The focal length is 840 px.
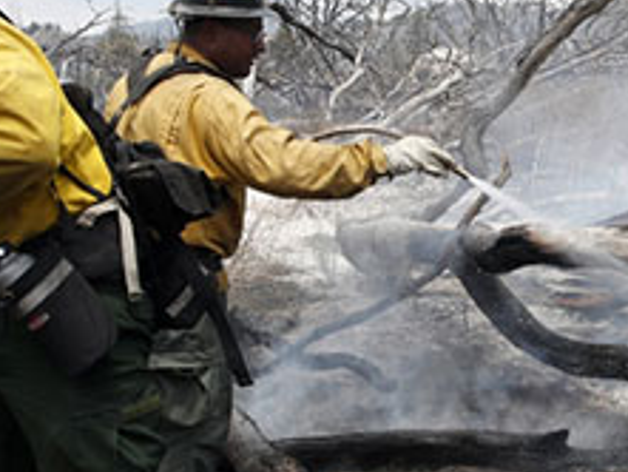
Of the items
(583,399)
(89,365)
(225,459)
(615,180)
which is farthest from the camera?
(615,180)

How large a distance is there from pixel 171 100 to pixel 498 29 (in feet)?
28.1

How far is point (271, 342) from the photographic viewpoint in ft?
16.1

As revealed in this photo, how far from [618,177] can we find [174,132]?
913 cm

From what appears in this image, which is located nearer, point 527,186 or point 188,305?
point 188,305

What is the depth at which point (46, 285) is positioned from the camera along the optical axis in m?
2.08

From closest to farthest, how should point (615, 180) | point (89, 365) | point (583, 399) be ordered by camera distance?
point (89, 365)
point (583, 399)
point (615, 180)

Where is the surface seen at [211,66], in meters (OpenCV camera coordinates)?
(-0.28, -0.52, 2.80)

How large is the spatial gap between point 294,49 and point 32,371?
861 centimetres

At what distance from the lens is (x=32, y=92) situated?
197cm

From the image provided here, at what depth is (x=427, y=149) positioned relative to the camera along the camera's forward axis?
2556mm

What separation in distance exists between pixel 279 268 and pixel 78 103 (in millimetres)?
5130

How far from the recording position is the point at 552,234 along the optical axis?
313 centimetres

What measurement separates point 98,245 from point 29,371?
32cm

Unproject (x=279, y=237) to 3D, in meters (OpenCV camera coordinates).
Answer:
(-0.25, 0.02, 8.03)

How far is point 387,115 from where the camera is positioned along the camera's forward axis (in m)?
7.69

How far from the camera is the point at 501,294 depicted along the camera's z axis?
12.7ft

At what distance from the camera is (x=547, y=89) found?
12171 mm

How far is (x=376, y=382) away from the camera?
183 inches

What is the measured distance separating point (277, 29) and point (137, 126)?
10.3m

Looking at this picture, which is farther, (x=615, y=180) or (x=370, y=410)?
(x=615, y=180)

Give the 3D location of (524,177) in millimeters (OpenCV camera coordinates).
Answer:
(2699, -760, 10596)

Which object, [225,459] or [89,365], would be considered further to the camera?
[225,459]
